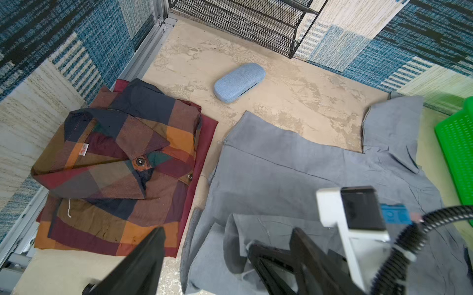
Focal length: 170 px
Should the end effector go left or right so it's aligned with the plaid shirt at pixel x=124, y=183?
Left.
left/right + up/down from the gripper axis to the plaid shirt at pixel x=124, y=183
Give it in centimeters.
It's 16.0 centimetres to the left and 8.5 centimetres down in the gripper's frame.
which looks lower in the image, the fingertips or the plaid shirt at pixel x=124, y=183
The fingertips are lower in the image.
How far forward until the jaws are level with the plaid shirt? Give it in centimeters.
14.8 centimetres along the approach axis.
